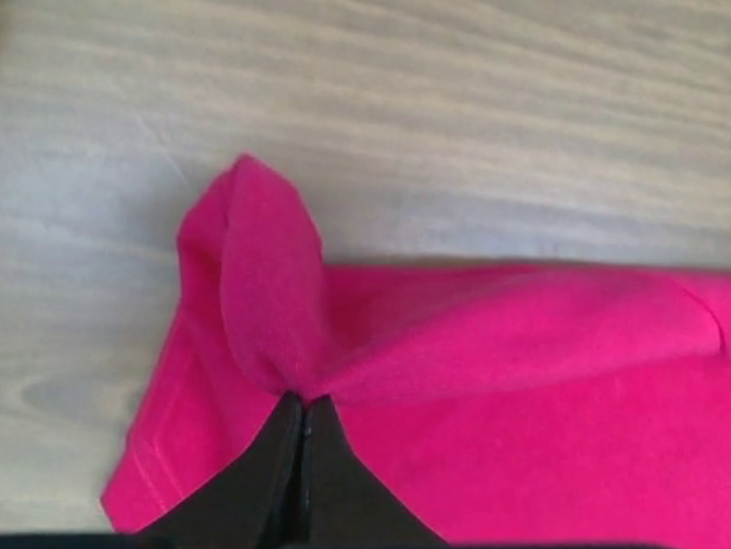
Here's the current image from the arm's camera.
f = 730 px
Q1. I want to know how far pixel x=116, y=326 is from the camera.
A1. 254 millimeters.

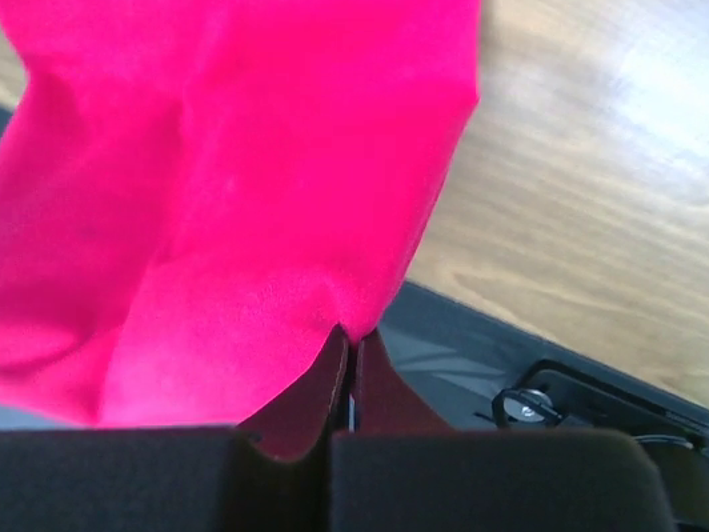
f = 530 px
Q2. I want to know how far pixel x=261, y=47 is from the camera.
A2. 226 millimeters.

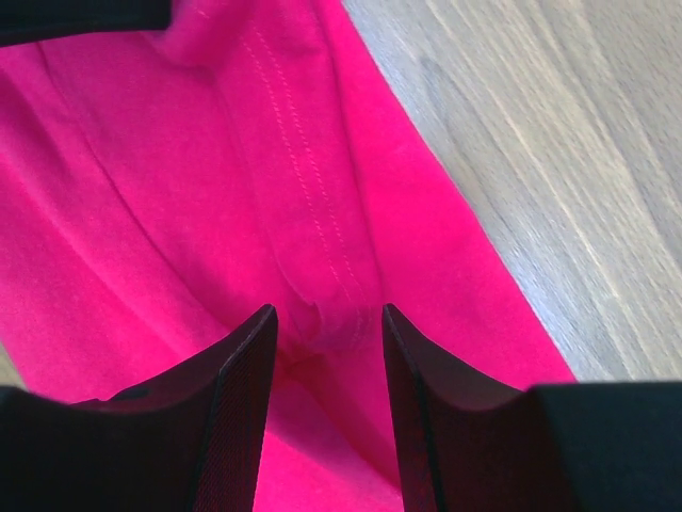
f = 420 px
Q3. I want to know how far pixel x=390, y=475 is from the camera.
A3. 176 millimeters.

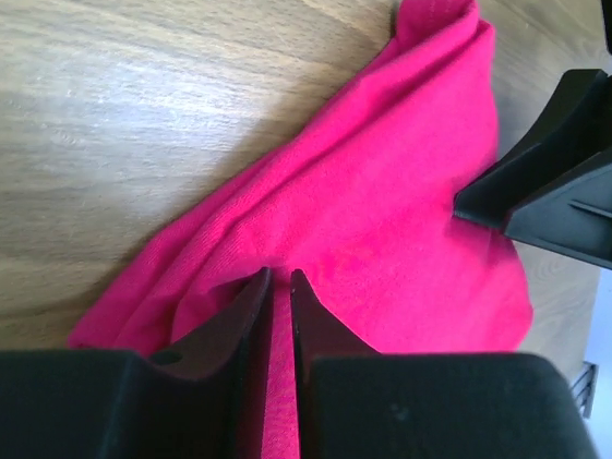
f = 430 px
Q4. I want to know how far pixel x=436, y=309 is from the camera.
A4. 229 millimeters.

